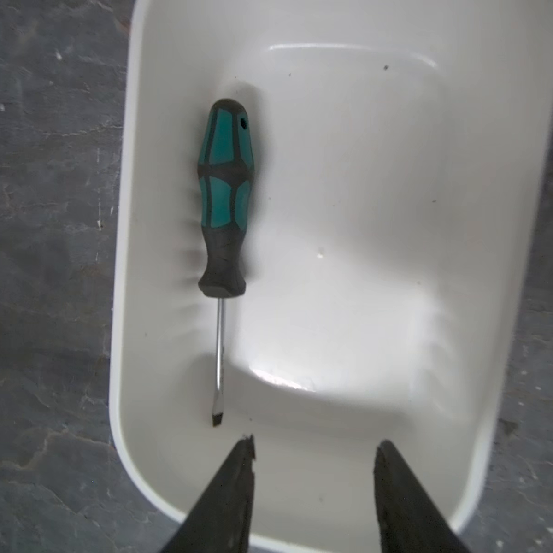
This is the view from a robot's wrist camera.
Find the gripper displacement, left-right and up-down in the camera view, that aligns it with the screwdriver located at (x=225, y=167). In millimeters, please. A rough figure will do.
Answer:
Left 46 millimetres / up 62 millimetres
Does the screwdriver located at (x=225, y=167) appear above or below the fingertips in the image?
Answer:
Above
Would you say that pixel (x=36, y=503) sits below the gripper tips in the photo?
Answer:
Yes
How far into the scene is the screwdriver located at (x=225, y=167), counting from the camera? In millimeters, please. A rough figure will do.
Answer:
Approximately 162 millimetres
